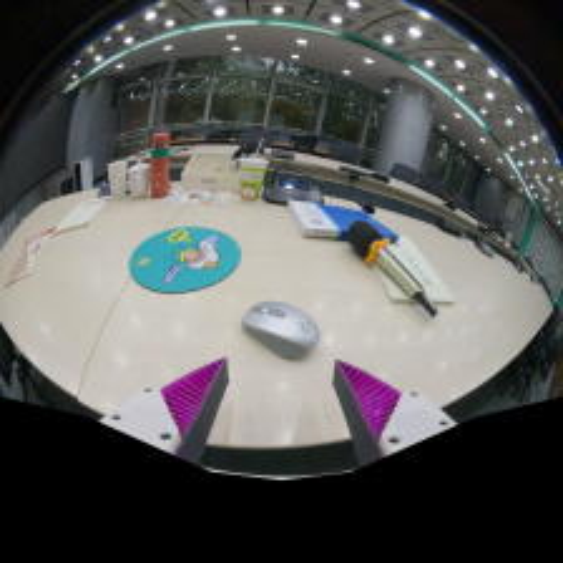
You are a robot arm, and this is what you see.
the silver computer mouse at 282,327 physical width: 2.3 inches
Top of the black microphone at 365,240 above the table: 2.6 inches
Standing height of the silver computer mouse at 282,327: 1.4 inches
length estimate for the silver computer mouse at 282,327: 3.3 inches
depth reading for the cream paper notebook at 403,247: 21.9 inches
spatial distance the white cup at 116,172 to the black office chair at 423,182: 173.7 inches
